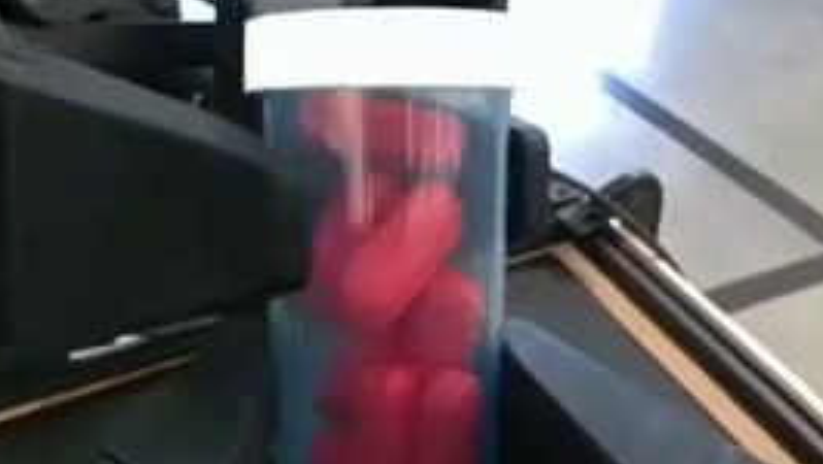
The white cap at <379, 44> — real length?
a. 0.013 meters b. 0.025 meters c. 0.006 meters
b.
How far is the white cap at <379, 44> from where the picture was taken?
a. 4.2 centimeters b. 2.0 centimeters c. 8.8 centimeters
c.
